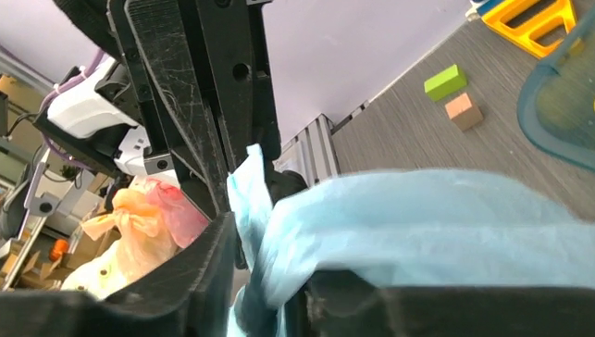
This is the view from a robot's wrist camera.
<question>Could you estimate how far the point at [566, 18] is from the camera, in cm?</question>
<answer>48.6 centimetres</answer>
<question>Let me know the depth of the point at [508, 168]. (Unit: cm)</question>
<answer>45.7 centimetres</answer>
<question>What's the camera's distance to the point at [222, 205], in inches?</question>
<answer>6.4 inches</answer>
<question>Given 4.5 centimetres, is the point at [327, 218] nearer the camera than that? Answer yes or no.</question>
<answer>no</answer>
